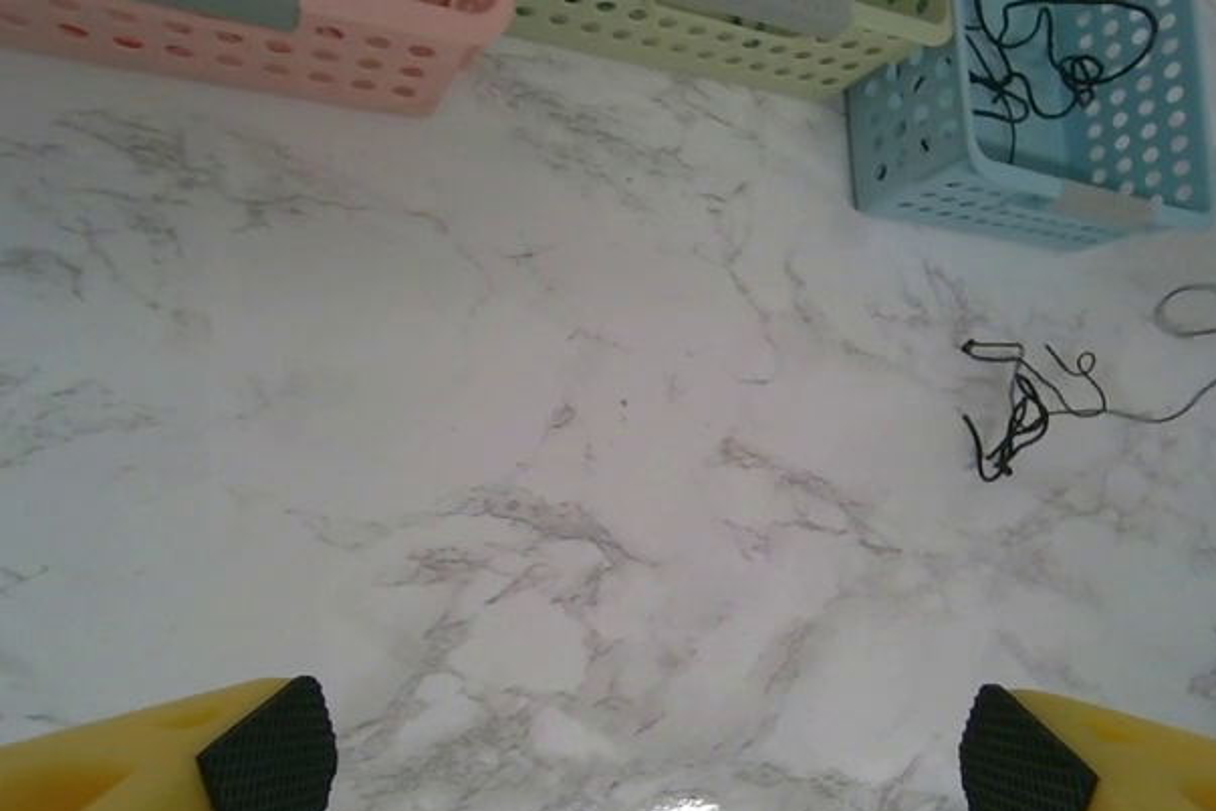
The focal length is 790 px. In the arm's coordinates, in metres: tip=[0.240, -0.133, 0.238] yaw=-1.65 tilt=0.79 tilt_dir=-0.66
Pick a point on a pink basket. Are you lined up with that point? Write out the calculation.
Pink basket: at (378, 55)
Going straight down, the gripper lands at: (360, 623)
Offset right in the picture ≈ -0.012 m, ignoring height (the point only appears right of the landing spot because of the viewpoint)
Offset up in the picture ≈ 0.195 m
Picture right, in the arm's axes = (cos(yaw), sin(yaw)) = (cos(-1.65), sin(-1.65)) = (-0.079, -0.997)
Picture up, in the arm's axes = (-sin(yaw), cos(yaw)) = (0.997, -0.079)
Move = offset right × picture right + offset up × picture up = -0.012 × (-0.079, -0.997) + 0.195 × (0.997, -0.079) = (0.195, -0.003) m
Goal = tip + move = (0.240, -0.133) + (0.195, -0.003) = (0.435, -0.136) m
Distance to move = √(0.195² + (-0.003)²) = 0.195 m
Lined up (within 0.02 m)? 0.195 ≥ 0.02, so no
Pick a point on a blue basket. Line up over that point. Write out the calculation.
Blue basket: at (1077, 206)
Going straight down, the gripper lands at: (360, 623)
Offset right in the picture ≈ 0.318 m
Offset up in the picture ≈ 0.205 m
Picture right, in the arm's axes = (cos(yaw), sin(yaw)) = (cos(-1.65), sin(-1.65)) = (-0.079, -0.997)
Picture up, in the arm's axes = (-sin(yaw), cos(yaw)) = (0.997, -0.079)
Move = offset right × picture right + offset up × picture up = 0.318 × (-0.079, -0.997) + 0.205 × (0.997, -0.079) = (0.179, -0.333) m
Goal = tip + move = (0.240, -0.133) + (0.179, -0.333) = (0.419, -0.466) m
Distance to move = √(0.179² + (-0.333)²) = 0.378 m
Lined up before the move (within 0.02 m)? 0.378 ≥ 0.02, so no
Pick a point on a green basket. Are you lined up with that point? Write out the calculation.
Green basket: at (795, 69)
Going straight down, the gripper lands at: (360, 623)
Offset right in the picture ≈ 0.184 m
Offset up in the picture ≈ 0.266 m
Picture right, in the arm's axes = (cos(yaw), sin(yaw)) = (cos(-1.65), sin(-1.65)) = (-0.079, -0.997)
Picture up, in the arm's axes = (-sin(yaw), cos(yaw)) = (0.997, -0.079)
Move = offset right × picture right + offset up × picture up = 0.184 × (-0.079, -0.997) + 0.266 × (0.997, -0.079) = (0.251, -0.204) m
Goal = tip + move = (0.240, -0.133) + (0.251, -0.204) = (0.491, -0.337) m
Distance to move = √(0.251² + (-0.204)²) = 0.323 m
Lined up (within 0.02 m)? 0.323 ≥ 0.02, so no
